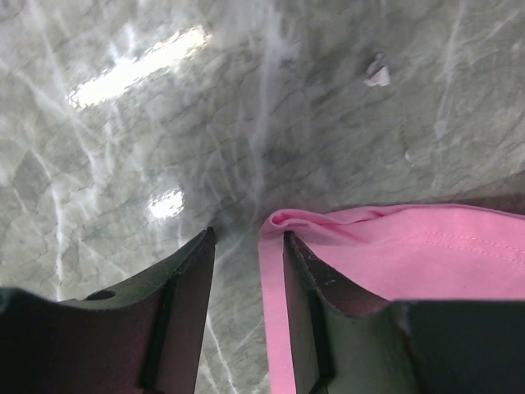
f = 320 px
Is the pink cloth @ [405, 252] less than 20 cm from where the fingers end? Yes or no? Yes.
